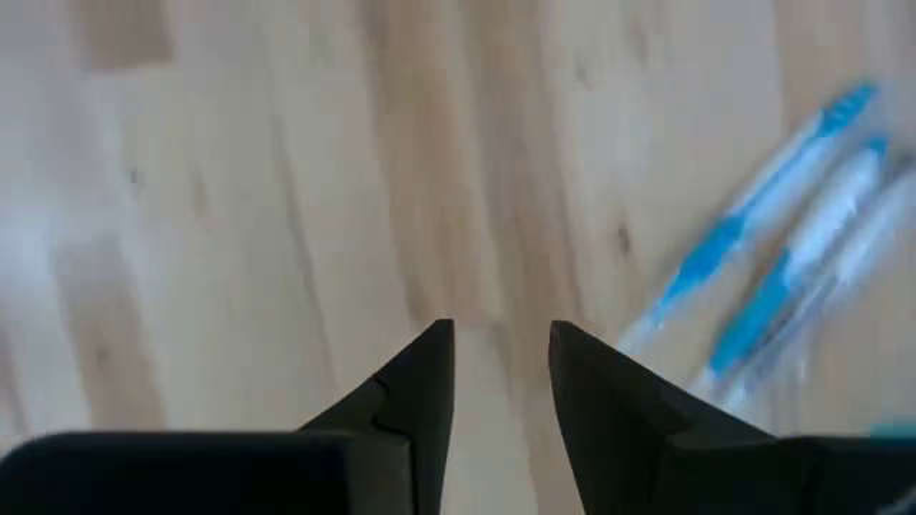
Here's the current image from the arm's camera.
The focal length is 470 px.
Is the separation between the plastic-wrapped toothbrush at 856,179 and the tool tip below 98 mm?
no
